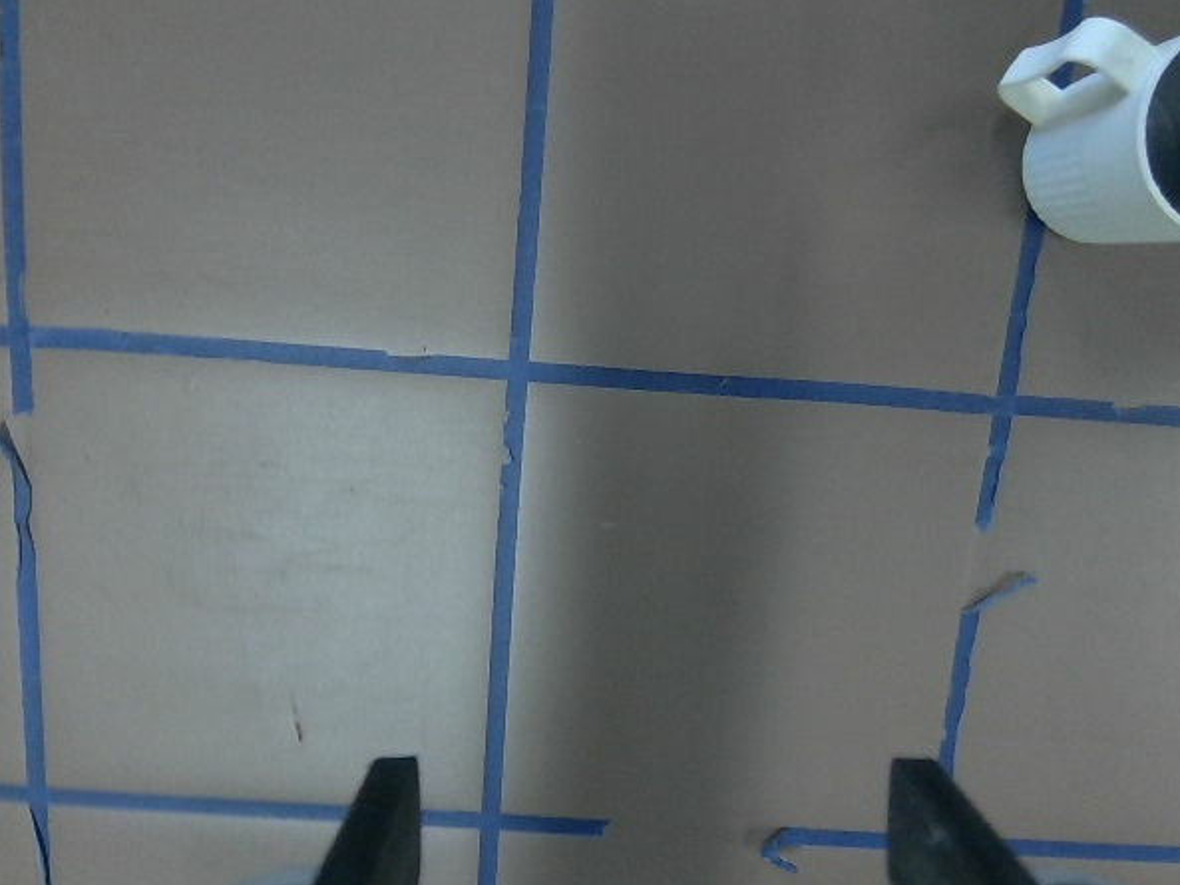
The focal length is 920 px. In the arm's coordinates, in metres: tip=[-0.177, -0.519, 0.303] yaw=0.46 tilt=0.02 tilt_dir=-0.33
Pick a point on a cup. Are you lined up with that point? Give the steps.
Cup: at (1119, 140)
Spot straight below the gripper: (596, 507)
Error right in the image ≈ 0.200 m
Error up in the image ≈ 0.155 m
Image right, in the arm's axes = (cos(yaw), sin(yaw)) = (cos(0.46), sin(0.46)) = (0.896, 0.444)
Image up, in the arm's axes = (-sin(yaw), cos(yaw)) = (-0.444, 0.896)
Move = error right × image right + error up × image up = 0.200 × (0.896, 0.444) + 0.155 × (-0.444, 0.896) = (0.110, 0.228) m
Target = tip + move = (-0.177, -0.519) + (0.110, 0.228) = (-0.067, -0.291) m
Distance to move = √(0.110² + 0.228²) = 0.253 m
Lined up (within 0.02 m)? 0.253 ≥ 0.02, so no
